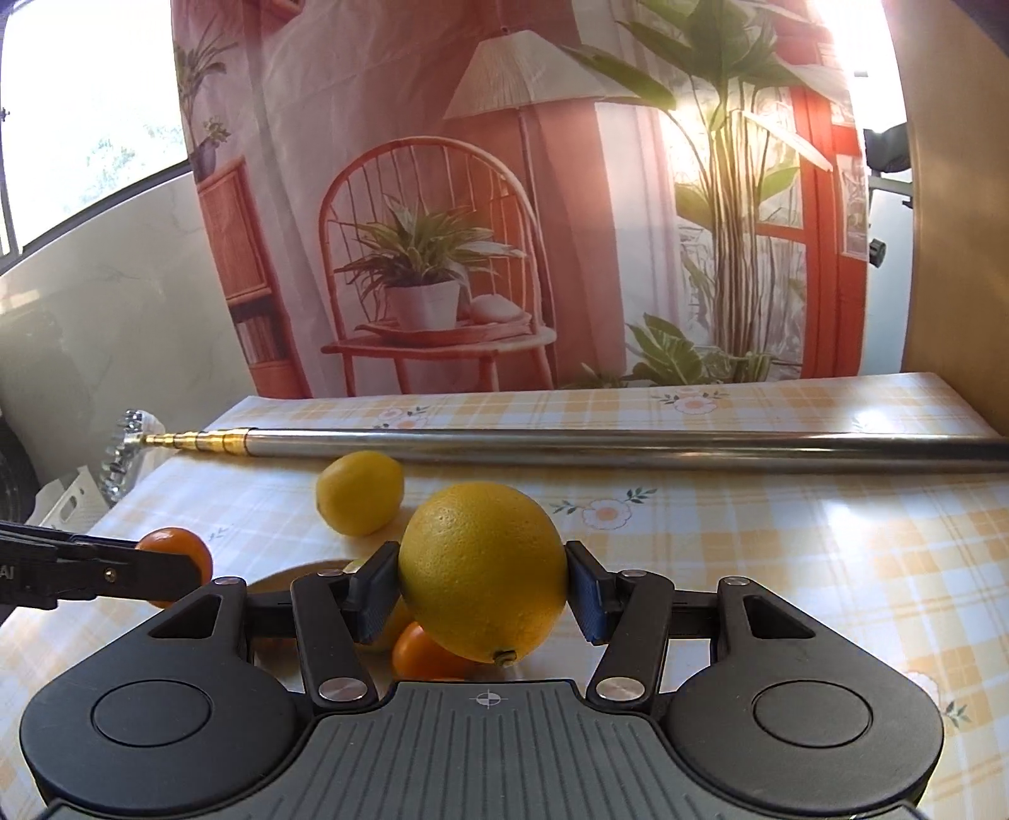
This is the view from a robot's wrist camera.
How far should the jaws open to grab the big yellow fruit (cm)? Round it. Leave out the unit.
5
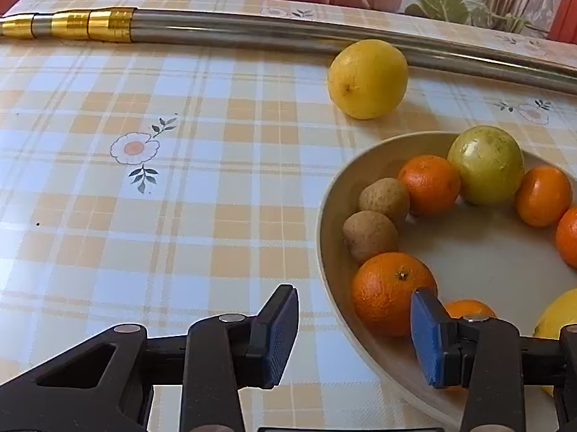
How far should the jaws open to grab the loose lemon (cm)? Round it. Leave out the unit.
6
